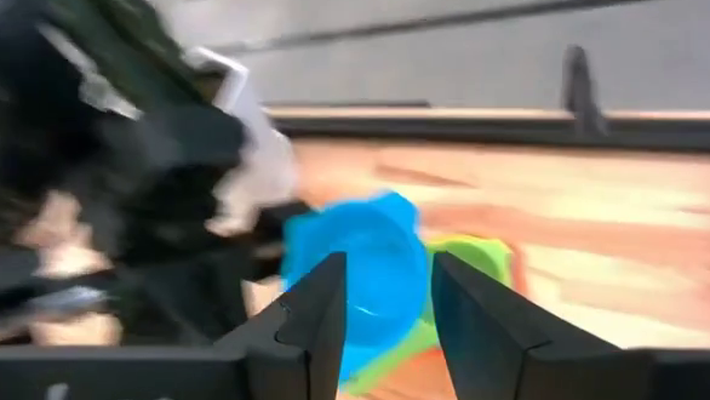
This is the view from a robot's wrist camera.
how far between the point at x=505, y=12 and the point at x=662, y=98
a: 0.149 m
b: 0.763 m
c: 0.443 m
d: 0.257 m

b

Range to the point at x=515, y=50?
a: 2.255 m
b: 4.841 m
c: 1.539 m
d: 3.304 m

c

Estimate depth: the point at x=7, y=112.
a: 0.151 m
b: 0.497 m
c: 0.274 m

a

